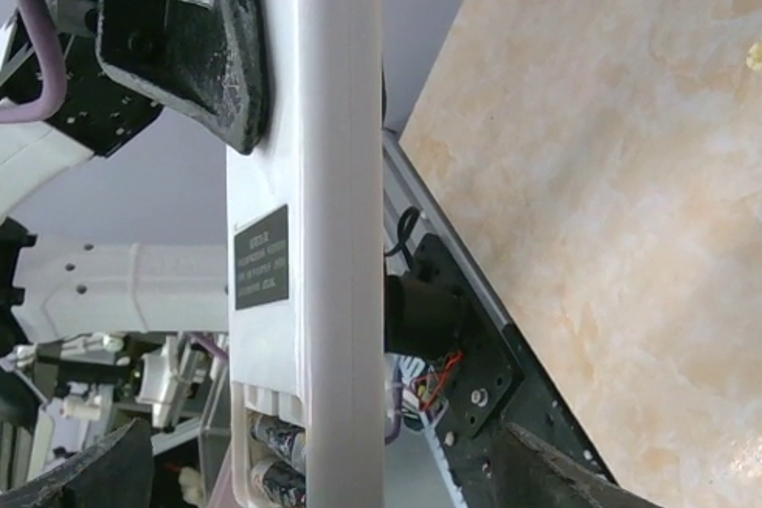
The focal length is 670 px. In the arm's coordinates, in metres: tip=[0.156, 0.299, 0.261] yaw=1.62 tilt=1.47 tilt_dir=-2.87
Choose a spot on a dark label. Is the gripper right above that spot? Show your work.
Dark label: at (263, 241)
Spot straight below the gripper: (320, 435)
Gap right in the image ≈ 0.024 m, ignoring height (the point only appears left of the landing spot because of the viewpoint)
Gap up in the image ≈ 0.029 m
Image right, in the arm's axes = (cos(yaw), sin(yaw)) = (cos(1.62), sin(1.62)) = (-0.049, 0.999)
Image up, in the arm's axes = (-sin(yaw), cos(yaw)) = (-0.999, -0.049)
Move = gap right · image right + gap up · image up = 0.024 · (-0.049, 0.999) + 0.029 · (-0.999, -0.049) = (-0.030, 0.023) m
Goal = tip + move = (0.156, 0.299) + (-0.030, 0.023) = (0.126, 0.322) m
Distance to move = √((-0.030)² + 0.023²) = 0.038 m
Lined up (within 0.02 m)? 0.038 ≥ 0.02, so no
